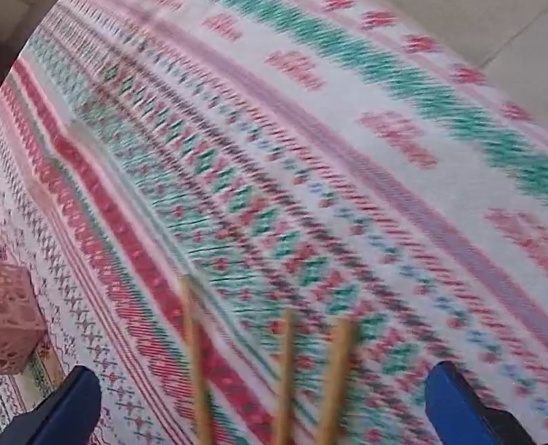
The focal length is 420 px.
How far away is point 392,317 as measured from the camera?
0.161 metres

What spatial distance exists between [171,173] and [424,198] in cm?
14.3

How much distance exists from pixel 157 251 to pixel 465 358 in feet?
0.551

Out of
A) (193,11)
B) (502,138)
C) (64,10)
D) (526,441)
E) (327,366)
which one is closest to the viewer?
(526,441)

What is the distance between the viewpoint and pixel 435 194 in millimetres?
160

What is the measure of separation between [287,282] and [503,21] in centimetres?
43.8

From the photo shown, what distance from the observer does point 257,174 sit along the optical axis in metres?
0.207

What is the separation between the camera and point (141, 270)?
23.5 cm

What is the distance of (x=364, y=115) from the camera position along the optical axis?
18.3cm

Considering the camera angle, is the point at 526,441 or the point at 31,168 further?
the point at 31,168

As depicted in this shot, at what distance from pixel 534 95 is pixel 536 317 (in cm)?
35.2

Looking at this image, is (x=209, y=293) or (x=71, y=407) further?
(x=209, y=293)

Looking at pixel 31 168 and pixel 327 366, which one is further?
pixel 31 168

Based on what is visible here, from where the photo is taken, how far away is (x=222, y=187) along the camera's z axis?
216 millimetres

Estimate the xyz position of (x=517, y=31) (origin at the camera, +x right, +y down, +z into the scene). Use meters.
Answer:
(0.283, -0.229, 0.396)

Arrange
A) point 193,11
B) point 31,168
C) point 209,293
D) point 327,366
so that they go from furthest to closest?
point 31,168 > point 193,11 > point 209,293 > point 327,366

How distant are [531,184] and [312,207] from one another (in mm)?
96

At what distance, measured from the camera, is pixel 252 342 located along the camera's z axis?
0.623 feet

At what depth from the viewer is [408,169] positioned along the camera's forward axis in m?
0.168

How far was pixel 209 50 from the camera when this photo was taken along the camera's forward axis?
0.245 metres

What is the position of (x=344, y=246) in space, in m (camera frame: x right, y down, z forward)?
(0.030, 0.010, 0.178)

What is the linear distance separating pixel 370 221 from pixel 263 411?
9.9 cm

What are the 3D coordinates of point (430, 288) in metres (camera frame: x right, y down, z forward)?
(0.061, 0.025, 0.155)
